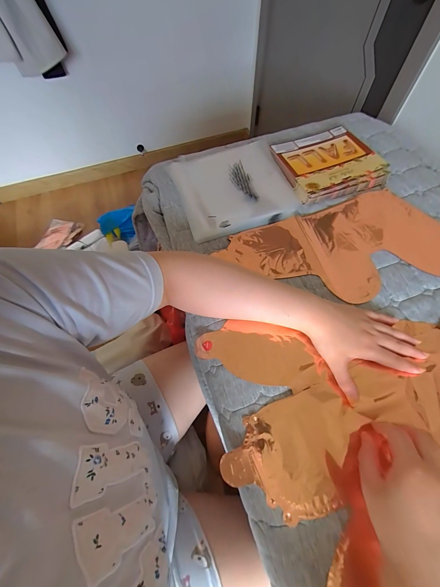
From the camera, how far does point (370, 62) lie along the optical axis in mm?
873

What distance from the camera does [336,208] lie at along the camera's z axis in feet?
1.669

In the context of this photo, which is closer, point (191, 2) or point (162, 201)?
point (162, 201)

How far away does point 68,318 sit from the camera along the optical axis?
265mm

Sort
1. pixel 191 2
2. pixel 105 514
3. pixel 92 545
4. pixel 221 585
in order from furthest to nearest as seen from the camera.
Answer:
pixel 191 2, pixel 221 585, pixel 105 514, pixel 92 545

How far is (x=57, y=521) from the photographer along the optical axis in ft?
0.652

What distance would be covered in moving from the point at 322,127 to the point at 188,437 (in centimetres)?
82.2

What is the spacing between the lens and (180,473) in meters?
0.577

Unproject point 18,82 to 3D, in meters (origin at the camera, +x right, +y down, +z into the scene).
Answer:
(-0.772, -0.808, 0.981)

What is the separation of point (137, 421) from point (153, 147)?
6.347 feet

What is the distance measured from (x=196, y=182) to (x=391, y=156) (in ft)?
1.484

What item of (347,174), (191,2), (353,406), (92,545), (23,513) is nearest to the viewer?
(23,513)

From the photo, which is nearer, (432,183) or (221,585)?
(221,585)

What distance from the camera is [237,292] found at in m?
0.374

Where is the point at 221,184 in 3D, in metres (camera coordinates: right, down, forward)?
(0.002, -0.227, 0.531)

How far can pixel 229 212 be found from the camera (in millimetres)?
488

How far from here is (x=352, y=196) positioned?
530mm

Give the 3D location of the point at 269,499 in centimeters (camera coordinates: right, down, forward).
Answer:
(5.9, 24.8, 30.8)

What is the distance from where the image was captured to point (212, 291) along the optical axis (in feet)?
1.236

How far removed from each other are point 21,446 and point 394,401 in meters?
0.422

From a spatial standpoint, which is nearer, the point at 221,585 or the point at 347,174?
the point at 221,585

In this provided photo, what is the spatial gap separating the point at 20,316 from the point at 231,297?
0.244 m

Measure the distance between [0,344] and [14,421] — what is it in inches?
2.42
